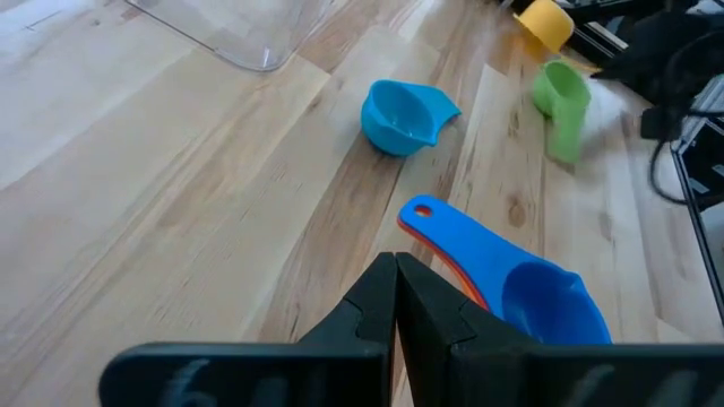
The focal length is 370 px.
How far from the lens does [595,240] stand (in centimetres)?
34.6

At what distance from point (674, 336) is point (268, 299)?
1.167ft

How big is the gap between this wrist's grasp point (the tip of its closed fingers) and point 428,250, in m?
0.155

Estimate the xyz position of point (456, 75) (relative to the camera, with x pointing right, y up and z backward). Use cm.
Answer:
(9.9, 14.2, -39.4)

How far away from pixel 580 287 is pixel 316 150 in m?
0.190

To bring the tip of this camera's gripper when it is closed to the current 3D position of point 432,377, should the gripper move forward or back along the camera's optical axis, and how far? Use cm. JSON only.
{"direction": "back", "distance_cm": 4.0}

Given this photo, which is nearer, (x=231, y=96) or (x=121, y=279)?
(x=121, y=279)

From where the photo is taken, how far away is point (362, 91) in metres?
0.317

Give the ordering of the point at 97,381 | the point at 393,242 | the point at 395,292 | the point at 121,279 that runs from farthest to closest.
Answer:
the point at 393,242, the point at 121,279, the point at 97,381, the point at 395,292

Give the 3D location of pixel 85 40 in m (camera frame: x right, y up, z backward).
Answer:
(-0.179, 0.107, -0.233)

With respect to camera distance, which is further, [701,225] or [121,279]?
[701,225]

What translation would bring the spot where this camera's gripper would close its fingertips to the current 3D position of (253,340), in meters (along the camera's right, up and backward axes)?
(-0.066, -0.049, -0.076)

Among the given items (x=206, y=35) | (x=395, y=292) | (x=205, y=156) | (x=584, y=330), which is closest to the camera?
(x=395, y=292)

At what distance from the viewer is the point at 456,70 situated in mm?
398

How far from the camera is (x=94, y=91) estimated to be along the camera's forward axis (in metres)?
0.218

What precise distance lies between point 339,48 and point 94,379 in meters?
0.299

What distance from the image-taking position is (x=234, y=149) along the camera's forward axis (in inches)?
9.35

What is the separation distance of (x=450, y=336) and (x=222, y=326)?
154mm

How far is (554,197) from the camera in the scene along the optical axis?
1.157 feet

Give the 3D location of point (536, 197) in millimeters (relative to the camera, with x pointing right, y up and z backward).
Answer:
(161, 9, -341)

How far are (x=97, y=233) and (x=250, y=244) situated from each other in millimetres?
74

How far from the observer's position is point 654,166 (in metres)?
0.479

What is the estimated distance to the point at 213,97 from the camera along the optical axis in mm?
251

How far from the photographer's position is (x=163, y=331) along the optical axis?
0.565 ft

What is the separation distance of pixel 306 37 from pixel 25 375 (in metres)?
0.293

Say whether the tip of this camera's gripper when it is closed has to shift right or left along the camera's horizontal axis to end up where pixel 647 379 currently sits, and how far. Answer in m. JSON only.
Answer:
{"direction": "right", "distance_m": 0.018}

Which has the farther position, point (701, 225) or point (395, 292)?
point (701, 225)
